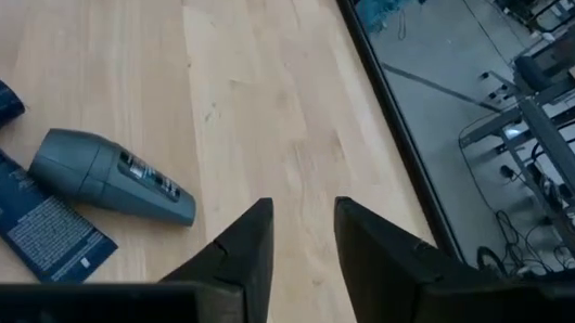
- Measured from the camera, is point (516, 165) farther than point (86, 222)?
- Yes.
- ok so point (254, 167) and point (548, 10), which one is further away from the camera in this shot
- Point (548, 10).
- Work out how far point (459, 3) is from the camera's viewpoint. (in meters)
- Its depth is about 4.72 metres.
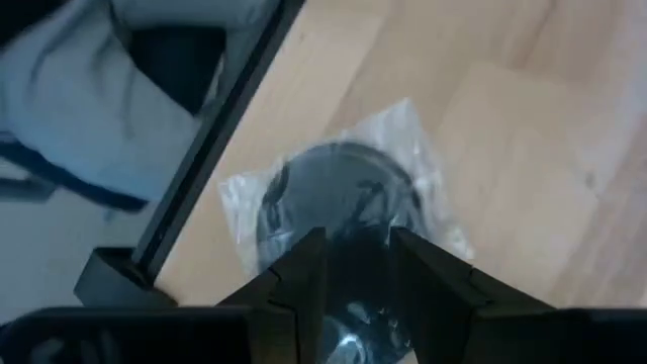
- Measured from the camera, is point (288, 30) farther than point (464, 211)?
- Yes.
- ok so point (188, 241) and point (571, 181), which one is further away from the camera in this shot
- Point (188, 241).
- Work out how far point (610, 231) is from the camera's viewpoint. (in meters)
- Its depth is about 0.12 metres.
